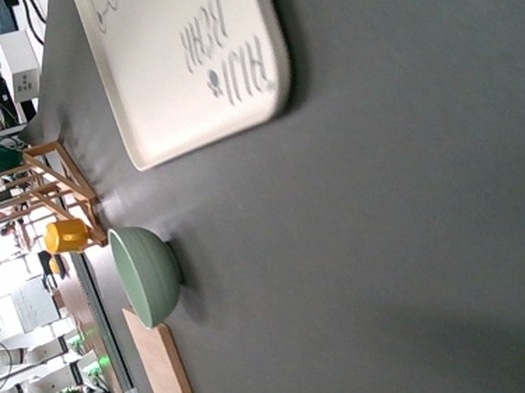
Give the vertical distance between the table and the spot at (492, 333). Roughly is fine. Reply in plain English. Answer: It's 0 millimeters up.
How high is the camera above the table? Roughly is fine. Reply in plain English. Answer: It's 163 millimeters up.
